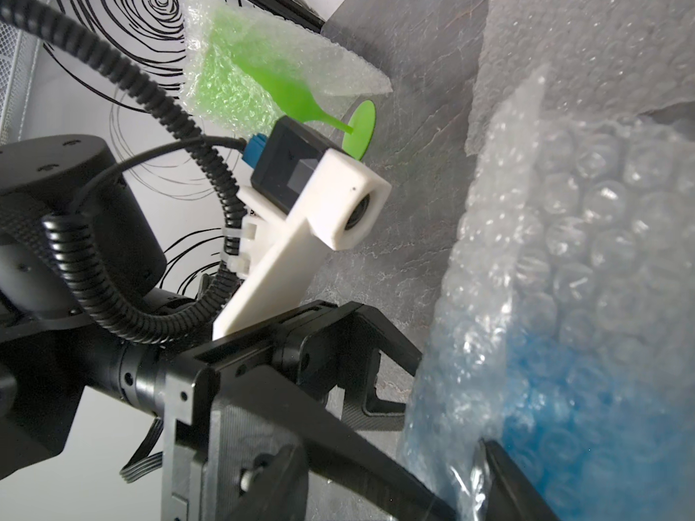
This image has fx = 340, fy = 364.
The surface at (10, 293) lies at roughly 15 cm from the camera.
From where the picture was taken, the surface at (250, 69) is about 31 cm away.
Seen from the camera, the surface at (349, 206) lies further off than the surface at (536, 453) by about 3 cm.
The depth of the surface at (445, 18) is 29 cm.
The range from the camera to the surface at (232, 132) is 35 cm.
